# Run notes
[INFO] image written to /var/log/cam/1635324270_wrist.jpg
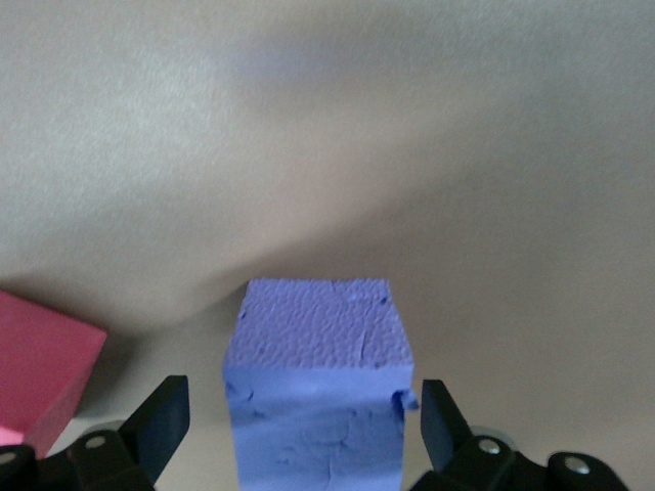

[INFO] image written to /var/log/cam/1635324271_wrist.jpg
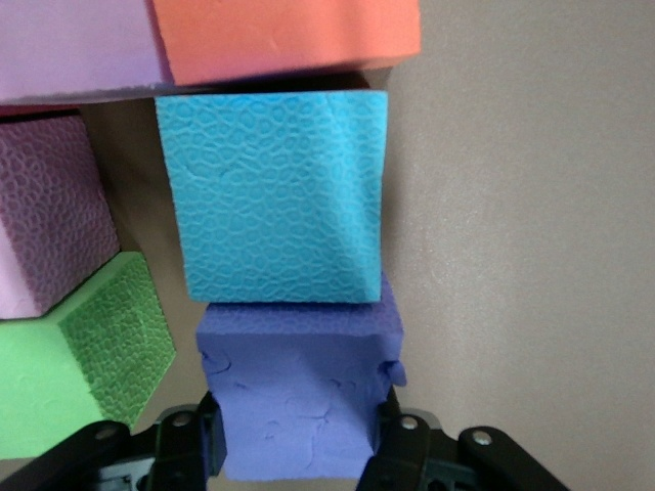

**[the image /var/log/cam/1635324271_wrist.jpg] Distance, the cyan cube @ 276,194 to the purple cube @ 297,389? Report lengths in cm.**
The segment joining the cyan cube @ 276,194 and the purple cube @ 297,389 has a length of 5.9 centimetres.

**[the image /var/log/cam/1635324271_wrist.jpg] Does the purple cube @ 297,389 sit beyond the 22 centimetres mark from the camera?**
no

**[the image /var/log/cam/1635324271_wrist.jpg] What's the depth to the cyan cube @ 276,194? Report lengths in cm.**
Along the camera's viewing axis, the cyan cube @ 276,194 is 10.5 centimetres out.

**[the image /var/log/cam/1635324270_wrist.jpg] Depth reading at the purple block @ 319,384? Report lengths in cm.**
Seen from the camera, the purple block @ 319,384 lies at a depth of 12.4 centimetres.

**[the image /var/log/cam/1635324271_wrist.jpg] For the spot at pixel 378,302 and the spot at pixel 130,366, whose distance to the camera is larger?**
Comparing the spot at pixel 130,366 and the spot at pixel 378,302, the more distant object is the spot at pixel 130,366.

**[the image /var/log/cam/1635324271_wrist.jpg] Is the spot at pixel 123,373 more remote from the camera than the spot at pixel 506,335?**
no

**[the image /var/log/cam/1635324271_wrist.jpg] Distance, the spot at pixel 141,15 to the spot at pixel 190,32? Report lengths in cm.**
As the crow flies, the spot at pixel 141,15 to the spot at pixel 190,32 is 1.1 centimetres.

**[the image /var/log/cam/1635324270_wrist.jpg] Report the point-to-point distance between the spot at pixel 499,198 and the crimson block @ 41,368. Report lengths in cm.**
A straight line from the spot at pixel 499,198 to the crimson block @ 41,368 would be 19.6 centimetres long.

